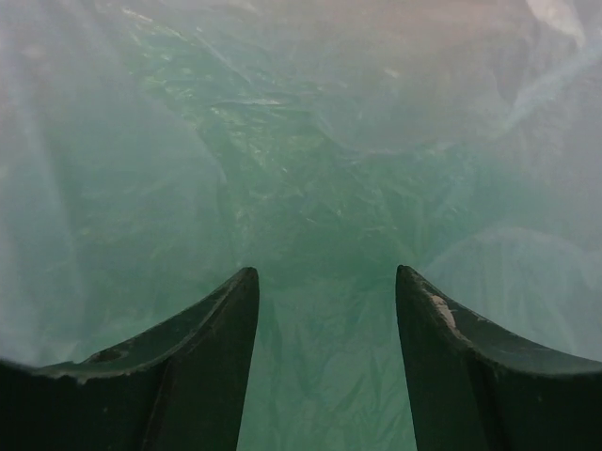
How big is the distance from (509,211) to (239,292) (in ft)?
0.394

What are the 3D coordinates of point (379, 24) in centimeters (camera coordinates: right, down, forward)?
(3.4, -8.7, 17.4)

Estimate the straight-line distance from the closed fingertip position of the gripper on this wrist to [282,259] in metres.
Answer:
0.019

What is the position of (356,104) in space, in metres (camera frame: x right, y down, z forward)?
(0.023, -0.050, 0.166)

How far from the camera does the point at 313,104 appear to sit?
0.548 feet

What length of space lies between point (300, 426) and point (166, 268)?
0.261 feet

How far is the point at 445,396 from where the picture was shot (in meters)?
0.084

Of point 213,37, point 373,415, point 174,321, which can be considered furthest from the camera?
point 213,37

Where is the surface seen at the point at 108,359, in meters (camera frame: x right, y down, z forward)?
(-0.034, 0.024, 0.075)

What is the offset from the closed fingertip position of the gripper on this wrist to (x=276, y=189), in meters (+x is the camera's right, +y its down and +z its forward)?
(-0.019, -0.033, 0.014)

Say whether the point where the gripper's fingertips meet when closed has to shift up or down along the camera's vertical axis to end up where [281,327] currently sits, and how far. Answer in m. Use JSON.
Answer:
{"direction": "down", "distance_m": 0.019}

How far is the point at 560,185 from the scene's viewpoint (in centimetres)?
16.9

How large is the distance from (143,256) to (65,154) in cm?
5.3

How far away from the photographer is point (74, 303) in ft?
0.526

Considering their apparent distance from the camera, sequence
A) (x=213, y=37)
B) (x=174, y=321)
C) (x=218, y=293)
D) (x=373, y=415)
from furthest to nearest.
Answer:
(x=213, y=37)
(x=373, y=415)
(x=218, y=293)
(x=174, y=321)

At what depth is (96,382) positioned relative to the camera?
49 mm

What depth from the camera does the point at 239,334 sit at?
118 millimetres

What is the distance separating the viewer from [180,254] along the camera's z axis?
0.541 ft

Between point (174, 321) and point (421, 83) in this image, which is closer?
point (174, 321)

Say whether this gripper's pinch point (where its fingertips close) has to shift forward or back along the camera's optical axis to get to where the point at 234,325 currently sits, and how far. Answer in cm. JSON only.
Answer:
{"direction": "back", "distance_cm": 3.7}

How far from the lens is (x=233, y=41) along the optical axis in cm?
17.3

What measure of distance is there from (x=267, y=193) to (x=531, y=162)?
11.4 centimetres

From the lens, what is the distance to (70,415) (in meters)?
0.049

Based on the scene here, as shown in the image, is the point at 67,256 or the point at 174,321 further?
the point at 67,256

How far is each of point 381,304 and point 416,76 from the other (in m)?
0.097

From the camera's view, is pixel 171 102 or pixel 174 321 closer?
pixel 174 321

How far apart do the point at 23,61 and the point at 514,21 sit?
0.212m
